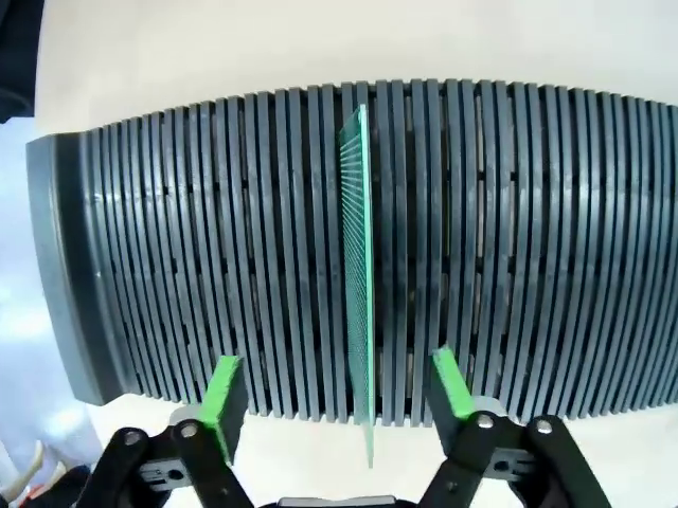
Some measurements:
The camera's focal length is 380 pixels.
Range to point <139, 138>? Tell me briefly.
Point <139, 138> sits 187 mm from the camera.

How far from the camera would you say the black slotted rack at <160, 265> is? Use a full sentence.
In camera coordinates, the black slotted rack at <160, 265> has a depth of 202 mm.

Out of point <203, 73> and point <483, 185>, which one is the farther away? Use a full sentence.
Depth comparison of point <203, 73> and point <483, 185>: the farther is point <203, 73>.

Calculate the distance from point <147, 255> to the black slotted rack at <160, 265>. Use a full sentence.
Between point <147, 255> and the black slotted rack at <160, 265>, the distance is 10 mm.

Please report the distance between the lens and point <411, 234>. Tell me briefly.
The photo places point <411, 234> at a depth of 181 mm.

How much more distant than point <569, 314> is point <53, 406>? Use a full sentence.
The depth of point <53, 406> exceeds that of point <569, 314> by 1279 mm.

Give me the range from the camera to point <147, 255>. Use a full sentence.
From the viewpoint of this photo, point <147, 255> is 201 mm away.

